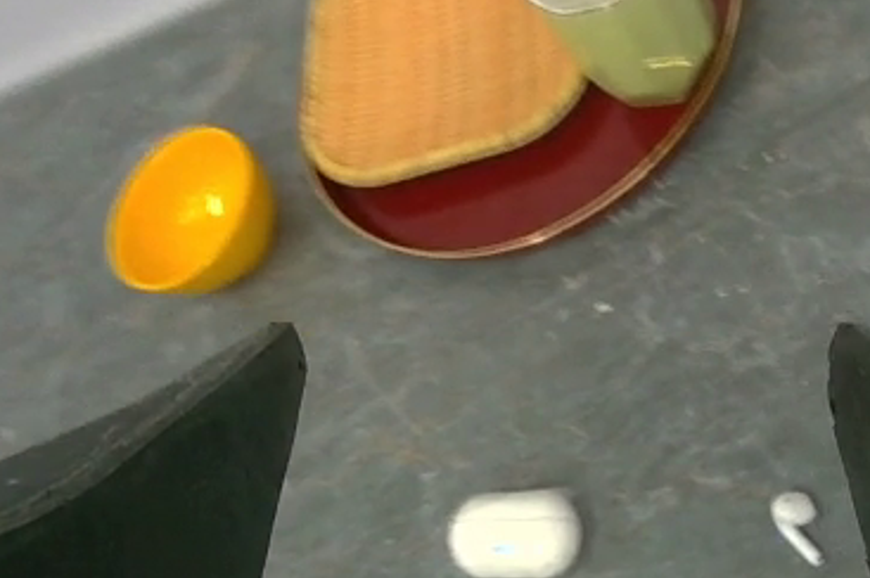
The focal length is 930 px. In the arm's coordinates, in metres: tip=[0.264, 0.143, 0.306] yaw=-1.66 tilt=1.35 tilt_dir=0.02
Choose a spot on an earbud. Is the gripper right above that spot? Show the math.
Earbud: pixel (795, 508)
Where the gripper would land: (864, 550)
Offset right in the picture ~ -0.025 m
Offset up in the picture ~ 0.019 m
Picture right, in the arm's axes = (cos(yaw), sin(yaw)) = (cos(-1.66), sin(-1.66)) = (-0.089, -0.996)
Picture up, in the arm's axes = (-sin(yaw), cos(yaw)) = (0.996, -0.089)
Move = offset right * picture right + offset up * picture up = -0.025 * (-0.089, -0.996) + 0.019 * (0.996, -0.089) = (0.021, 0.023) m
Target = tip + move = (0.264, 0.143) + (0.021, 0.023) = (0.285, 0.166) m
Distance to move = sqrt(0.021**2 + 0.023**2) = 0.031 m
Lined up (within 0.02 m)? 0.031 >= 0.02, so no
